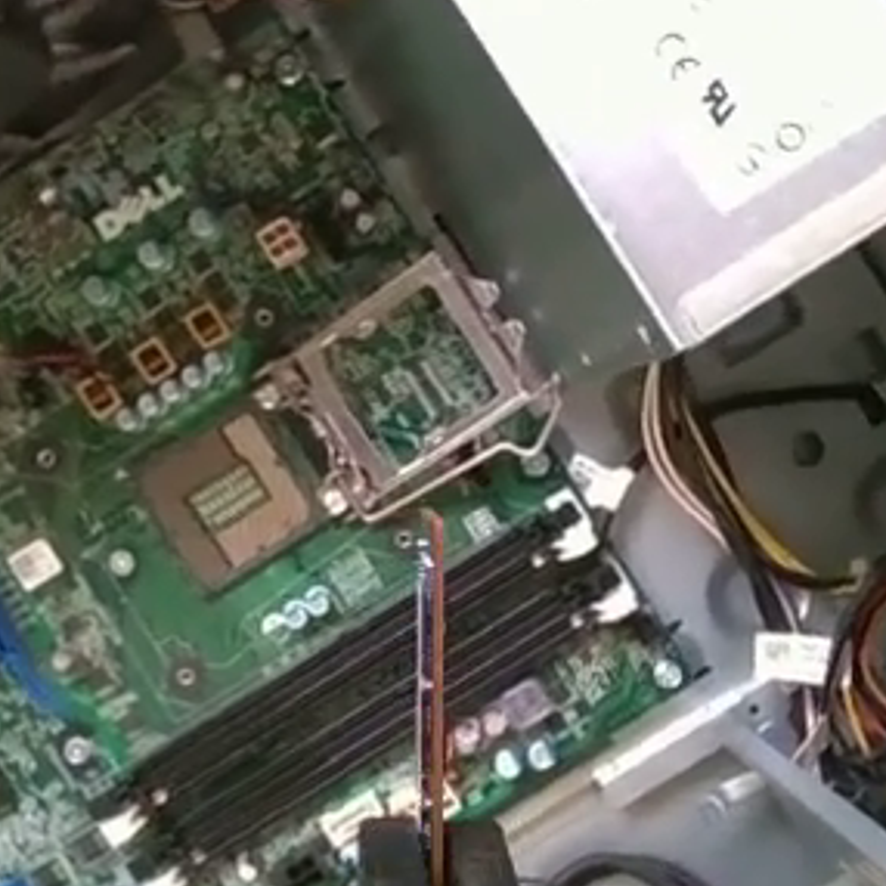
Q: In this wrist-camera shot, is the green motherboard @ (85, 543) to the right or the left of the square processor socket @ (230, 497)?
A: left
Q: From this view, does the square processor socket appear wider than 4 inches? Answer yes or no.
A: no
